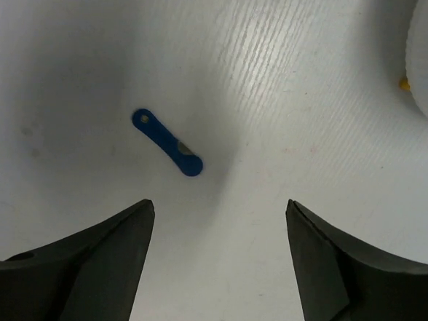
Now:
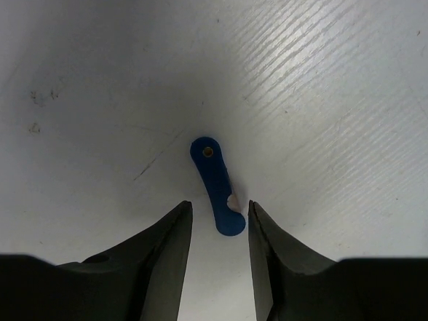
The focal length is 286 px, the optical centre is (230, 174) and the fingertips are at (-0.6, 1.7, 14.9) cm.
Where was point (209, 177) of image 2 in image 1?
[155, 136]
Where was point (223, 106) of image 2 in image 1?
[138, 83]
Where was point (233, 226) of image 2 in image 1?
[193, 166]
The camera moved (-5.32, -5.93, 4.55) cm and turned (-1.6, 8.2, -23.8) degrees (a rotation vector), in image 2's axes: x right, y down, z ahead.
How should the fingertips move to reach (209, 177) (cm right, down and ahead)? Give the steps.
Match in image 1: (155, 136)
Lens distortion: small
With the camera's turn undone = (155, 136) rotated by (1.6, -8.2, 23.8) degrees = (135, 89)
Disparity in y = 89 - 177 = -88 px
Pixels from centre = 89 - 174 = -85 px
Depth = (focal length * move down - pixels from centre * move ahead) / disparity = (286 * (-5.93) - (-85) * 4.55) / (-88) = (-1695.98 - (-386.75)) / (-88) = -1309.23 / (-88) = 14.9 cm
Right of the camera = (x - centre x) * depth / focal length = (209 - 230) * 14.9 / 286 = -1.1 cm
Down from the camera = (y - centre y) * depth / focal length = (177 - 174) * 14.9 / 286 = 0.2 cm
Offset = (right, down, depth) - fingertips = (-1.1, 0.2, 14.9) - (-0.6, 1.7, 14.9) = (-0.5, -1.5, 0.0) cm
Between the fingers? maybe
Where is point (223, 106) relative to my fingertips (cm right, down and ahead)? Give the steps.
Match in image 1: (138, 83)
Lens distortion: small
With the camera's turn undone = (138, 83) rotated by (1.6, -8.2, 23.8) degrees = (140, 30)
Disparity in x = 140 - 223 = -83 px
Pixels from centre = 140 - 230 = -90 px
Depth = (focal length * move right - pixels from centre * move ahead) / disparity = (286 * (-5.32) - (-90) * 4.55) / (-83) = (-1521.52 - (-409.5)) / (-83) = -1112.02 / (-83) = 13.4 cm
Right of the camera = (x - centre x) * depth / focal length = (223 - 230) * 13.4 / 286 = -0.3 cm
Down from the camera = (y - centre y) * depth / focal length = (106 - 174) * 13.4 / 286 = -3.2 cm
Offset = (right, down, depth) - fingertips = (-0.3, -3.2, 13.4) - (-0.6, 1.7, 14.9) = (0.3, -4.9, -1.5) cm
Between the fingers? no
